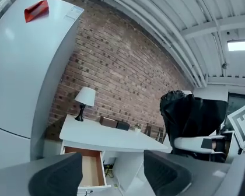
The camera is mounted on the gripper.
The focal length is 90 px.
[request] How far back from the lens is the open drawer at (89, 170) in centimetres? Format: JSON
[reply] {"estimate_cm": 51.0}
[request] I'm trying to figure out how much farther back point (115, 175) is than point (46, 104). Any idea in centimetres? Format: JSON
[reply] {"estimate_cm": 47.5}
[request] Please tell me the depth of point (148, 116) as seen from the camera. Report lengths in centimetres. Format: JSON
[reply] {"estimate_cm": 160.2}
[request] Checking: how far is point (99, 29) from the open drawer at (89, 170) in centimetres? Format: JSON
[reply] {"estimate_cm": 159.9}
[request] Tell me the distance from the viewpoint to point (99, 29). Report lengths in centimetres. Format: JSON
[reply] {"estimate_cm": 105.7}
